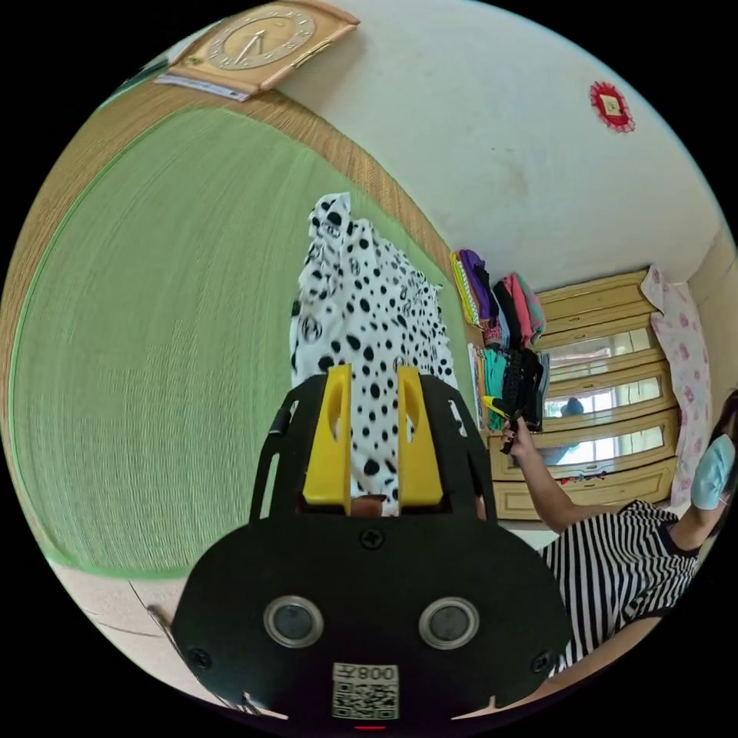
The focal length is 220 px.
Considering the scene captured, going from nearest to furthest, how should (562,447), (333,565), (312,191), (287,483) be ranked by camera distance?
(333,565) → (287,483) → (312,191) → (562,447)

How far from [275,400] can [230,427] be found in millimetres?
63

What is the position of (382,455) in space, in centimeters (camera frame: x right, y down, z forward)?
(1.6, 13.1, 34.4)

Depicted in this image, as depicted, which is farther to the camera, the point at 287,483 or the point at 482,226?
the point at 482,226

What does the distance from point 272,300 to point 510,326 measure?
128.0cm

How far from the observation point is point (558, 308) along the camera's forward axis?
1197 mm

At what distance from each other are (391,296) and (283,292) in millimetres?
247

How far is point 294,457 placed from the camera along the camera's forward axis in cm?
7.3

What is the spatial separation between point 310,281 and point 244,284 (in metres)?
0.096

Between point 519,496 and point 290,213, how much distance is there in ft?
6.373

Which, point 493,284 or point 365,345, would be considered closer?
point 365,345

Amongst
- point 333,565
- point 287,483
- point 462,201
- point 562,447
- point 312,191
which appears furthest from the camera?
point 562,447

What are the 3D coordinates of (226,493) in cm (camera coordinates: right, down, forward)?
(-15.0, 12.0, 17.3)

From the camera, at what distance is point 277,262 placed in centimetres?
26.2

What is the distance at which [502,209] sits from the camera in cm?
67.5

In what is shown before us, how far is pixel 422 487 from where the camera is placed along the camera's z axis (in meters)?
0.065

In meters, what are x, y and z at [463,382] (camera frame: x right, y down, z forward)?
(0.332, 0.024, 0.749)

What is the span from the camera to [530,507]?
1192mm

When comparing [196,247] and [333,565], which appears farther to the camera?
[196,247]

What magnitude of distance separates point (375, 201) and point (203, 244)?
0.475 m

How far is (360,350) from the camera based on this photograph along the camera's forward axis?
1.169 feet

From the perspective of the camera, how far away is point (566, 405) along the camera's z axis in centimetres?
115.6

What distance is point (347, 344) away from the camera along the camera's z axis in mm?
335
